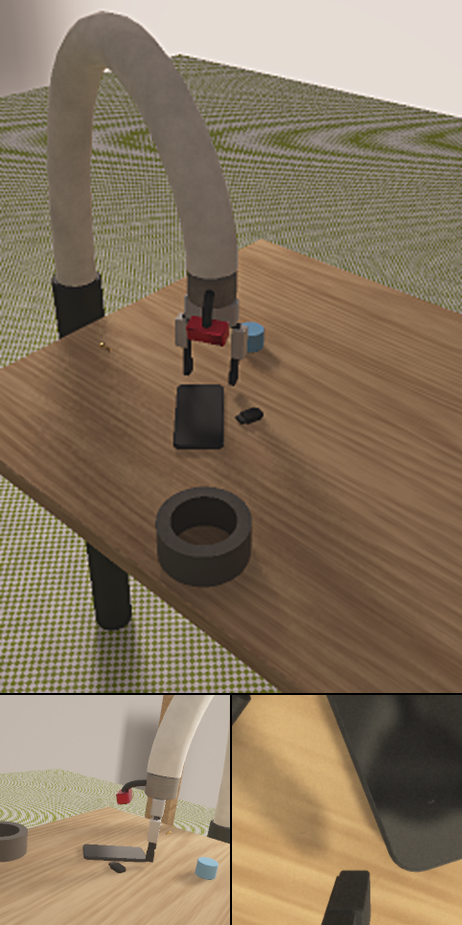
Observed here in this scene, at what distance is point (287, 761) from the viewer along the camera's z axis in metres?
0.134

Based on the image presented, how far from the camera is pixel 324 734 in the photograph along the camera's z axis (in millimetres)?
130

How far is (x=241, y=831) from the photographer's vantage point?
0.144 metres

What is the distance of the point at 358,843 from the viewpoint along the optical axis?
0.463 ft

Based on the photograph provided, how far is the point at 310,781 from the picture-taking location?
0.445 feet
